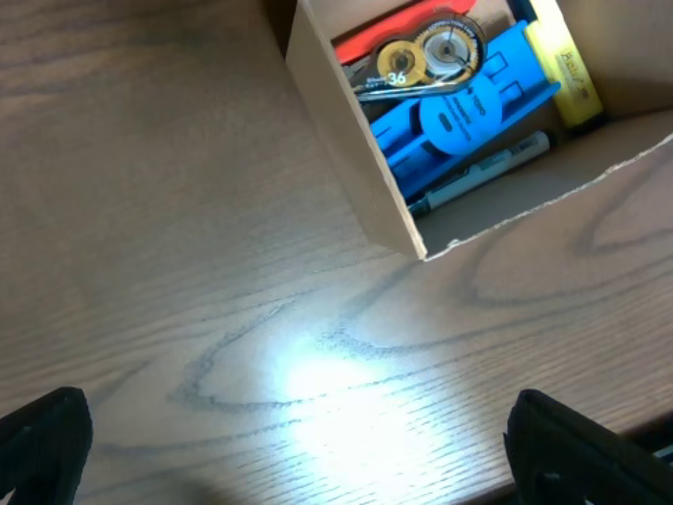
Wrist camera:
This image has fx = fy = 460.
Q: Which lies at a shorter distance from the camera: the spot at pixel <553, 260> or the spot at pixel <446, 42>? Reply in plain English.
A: Of the spot at pixel <553, 260> and the spot at pixel <446, 42>, the lower depth value goes to the spot at pixel <446, 42>.
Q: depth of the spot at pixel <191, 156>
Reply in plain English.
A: The spot at pixel <191, 156> lies at roughly 29.2 cm from the camera.
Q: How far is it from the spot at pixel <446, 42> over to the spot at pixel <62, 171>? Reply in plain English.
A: distance from the spot at pixel <446, 42> to the spot at pixel <62, 171> is roughly 25.3 cm
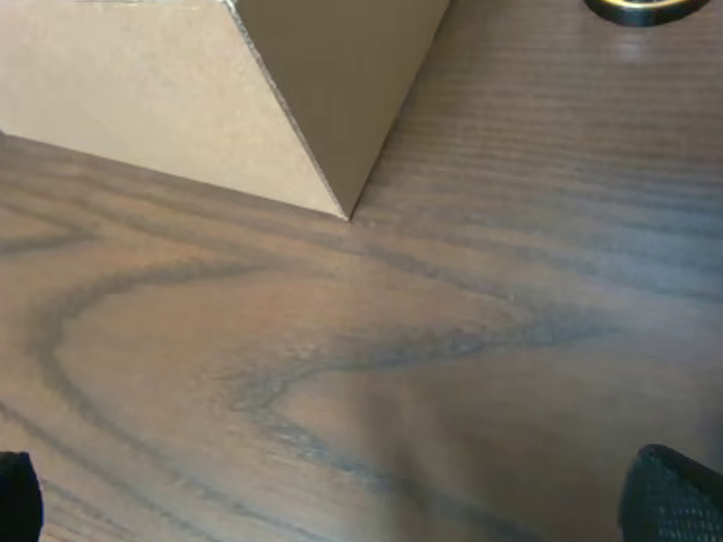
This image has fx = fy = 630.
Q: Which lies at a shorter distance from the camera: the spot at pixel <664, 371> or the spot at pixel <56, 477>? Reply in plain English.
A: Of the spot at pixel <664, 371> and the spot at pixel <56, 477>, the lower depth value goes to the spot at pixel <664, 371>.
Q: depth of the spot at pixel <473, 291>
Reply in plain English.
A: The spot at pixel <473, 291> lies at roughly 19.8 cm from the camera.
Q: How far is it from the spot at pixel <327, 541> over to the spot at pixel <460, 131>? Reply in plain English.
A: distance from the spot at pixel <327, 541> to the spot at pixel <460, 131> is roughly 14.3 cm
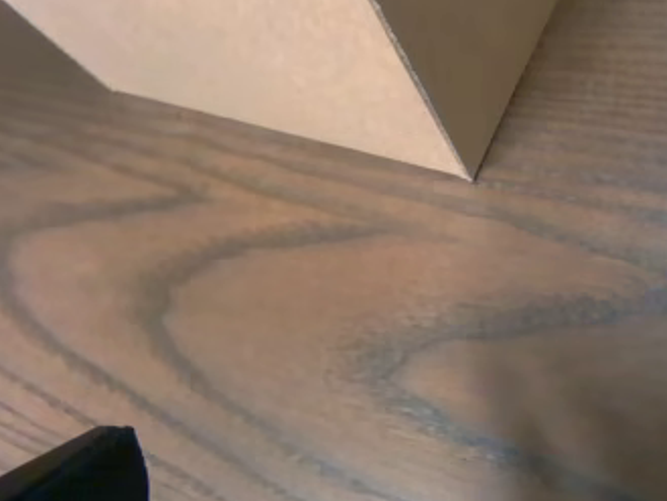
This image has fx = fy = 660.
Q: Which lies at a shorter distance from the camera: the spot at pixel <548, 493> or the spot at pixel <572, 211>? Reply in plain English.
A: Of the spot at pixel <548, 493> and the spot at pixel <572, 211>, the lower depth value goes to the spot at pixel <548, 493>.
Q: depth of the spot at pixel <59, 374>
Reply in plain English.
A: The spot at pixel <59, 374> lies at roughly 26.1 cm from the camera.
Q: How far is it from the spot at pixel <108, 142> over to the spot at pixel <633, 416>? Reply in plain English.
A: distance from the spot at pixel <108, 142> to the spot at pixel <633, 416> is roughly 24.5 cm
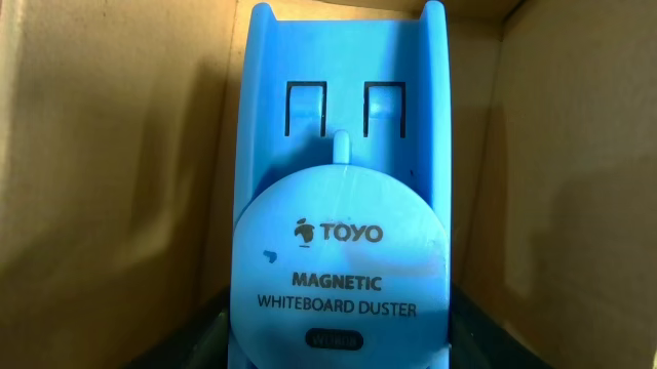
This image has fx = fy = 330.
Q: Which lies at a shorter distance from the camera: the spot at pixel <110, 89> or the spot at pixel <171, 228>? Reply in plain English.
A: Of the spot at pixel <110, 89> and the spot at pixel <171, 228>, the lower depth value goes to the spot at pixel <110, 89>.
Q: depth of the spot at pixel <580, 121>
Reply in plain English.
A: The spot at pixel <580, 121> lies at roughly 9.5 cm from the camera.
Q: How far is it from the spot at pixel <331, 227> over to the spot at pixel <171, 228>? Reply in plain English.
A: distance from the spot at pixel <331, 227> to the spot at pixel <171, 228> is roughly 9.4 cm
